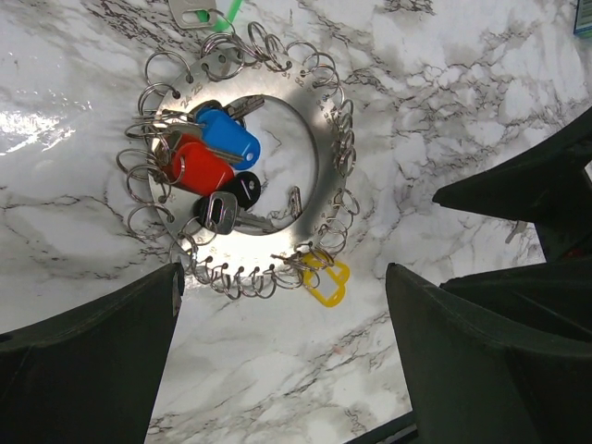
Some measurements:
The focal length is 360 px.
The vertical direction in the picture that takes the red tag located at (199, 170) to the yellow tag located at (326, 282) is down.
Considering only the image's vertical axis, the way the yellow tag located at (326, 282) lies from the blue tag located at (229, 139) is down.
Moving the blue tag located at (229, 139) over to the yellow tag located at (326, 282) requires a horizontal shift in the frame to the right.
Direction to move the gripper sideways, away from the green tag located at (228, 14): right.
